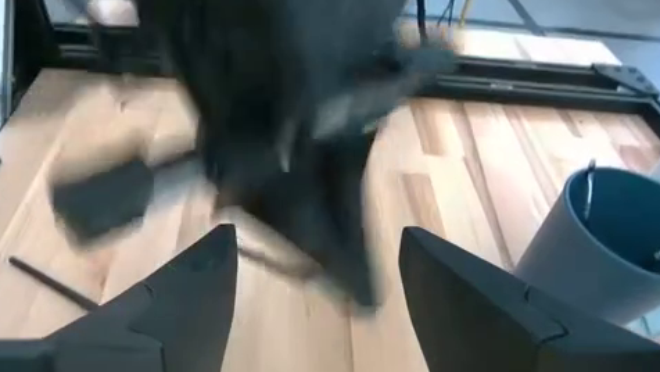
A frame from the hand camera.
Between the spot at pixel x=657, y=267 and the spot at pixel x=362, y=132, which is nearer the lens? Answer in a sentence.
Answer: The nearer one is the spot at pixel x=362, y=132.
please estimate depth for the spot at pixel x=218, y=304
No need to be exact. Answer in a sentence.
Answer: The depth is 8 centimetres.
Let me check the distance from the spot at pixel x=126, y=217 to the spot at pixel x=218, y=304. No need to be exact. Tell me briefly.
Answer: Roughly 6 centimetres in a straight line.
For my depth test, please say which of the spot at pixel x=126, y=217 and the spot at pixel x=524, y=317 is the farther object. Tell me briefly.
Answer: The spot at pixel x=126, y=217, by depth.
Tell me the distance between the camera and the spot at pixel x=461, y=178. No need to be exact. Tell me briefly.
Answer: Roughly 46 centimetres from the viewpoint.
distance from camera to the spot at pixel x=273, y=292? No need to be exact. Tell me briefly.
Answer: 34 centimetres or so.
Straight-line distance, the spot at pixel x=461, y=178 to the spot at pixel x=362, y=132? No need to be exact. Tell me briefly.
Answer: roughly 31 centimetres
How far is the spot at pixel x=524, y=317 from the spot at pixel x=657, y=267? No need to be exact. Tell me briefly.
Answer: About 30 centimetres.
